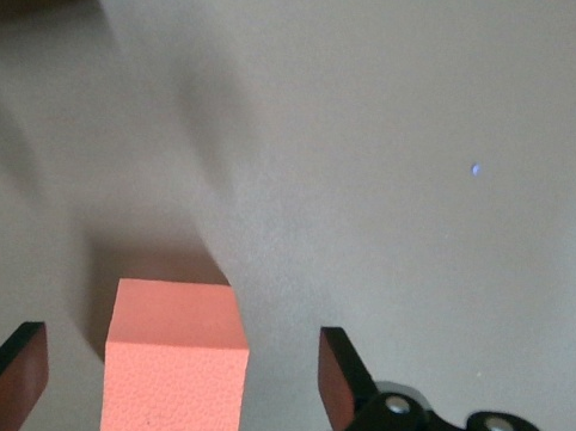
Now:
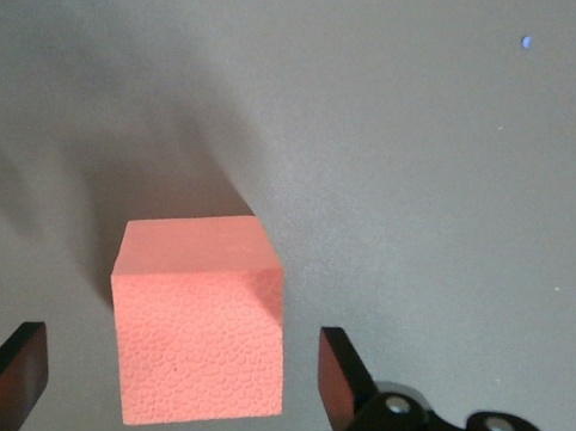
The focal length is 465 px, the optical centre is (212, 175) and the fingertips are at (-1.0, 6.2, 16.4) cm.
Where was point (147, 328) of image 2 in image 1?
[130, 387]
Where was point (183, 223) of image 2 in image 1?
[168, 287]
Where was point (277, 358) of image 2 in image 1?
[234, 422]
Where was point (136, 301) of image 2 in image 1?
[124, 364]
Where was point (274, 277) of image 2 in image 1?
[241, 357]
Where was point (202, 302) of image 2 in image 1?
[179, 371]
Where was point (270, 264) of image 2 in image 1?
[239, 344]
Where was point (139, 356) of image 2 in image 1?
[119, 409]
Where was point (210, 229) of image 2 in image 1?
[191, 299]
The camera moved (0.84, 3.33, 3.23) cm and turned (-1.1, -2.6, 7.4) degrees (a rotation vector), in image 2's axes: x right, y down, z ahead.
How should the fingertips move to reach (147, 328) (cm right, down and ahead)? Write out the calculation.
In image 1: (130, 387)
Lens distortion: small
Without the rotation = (130, 387) rotated by (1.1, 2.6, -7.4) degrees = (179, 382)
Shift in y = 382 - 328 = 54 px
Pixels from centre = 382 - 175 = 207 px
Depth = (focal length × move down - pixels from centre × move ahead) / shift = (465 × 3.33 - 207 × 3.23) / 54 = (1548.45 - 668.61) / 54 = 879.84 / 54 = 16.3 cm
Right of the camera = (x - centre x) × depth / focal length = (147 - 212) × 16.3 / 465 = -2.3 cm
Down from the camera = (y - centre y) × depth / focal length = (328 - 175) × 16.3 / 465 = 5.4 cm
From the fingertips = (right, down, depth) - fingertips = (-2.3, 5.4, 16.3) - (-1.0, 6.2, 16.4) = (-1.3, -0.8, -0.1) cm
Between the fingers? yes
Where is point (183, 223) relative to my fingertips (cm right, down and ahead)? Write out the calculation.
In image 1: (168, 287)
Lens distortion: small
Without the rotation = (168, 287) rotated by (1.1, 2.6, -7.4) degrees = (203, 281)
Shift in y = 281 - 223 = 58 px
Pixels from centre = 281 - 175 = 106 px
Depth = (focal length × move down - pixels from centre × move ahead) / shift = (465 × 3.33 - 106 × 3.23) / 58 = (1548.45 - 342.38) / 58 = 1206.07 / 58 = 20.8 cm
Right of the camera = (x - centre x) × depth / focal length = (183 - 212) × 20.8 / 465 = -1.3 cm
Down from the camera = (y - centre y) × depth / focal length = (223 - 175) × 20.8 / 465 = 2.1 cm
From the fingertips = (right, down, depth) - fingertips = (-1.3, 2.1, 20.8) - (-1.0, 6.2, 16.4) = (-0.3, -4.1, 4.4) cm
Between the fingers? no
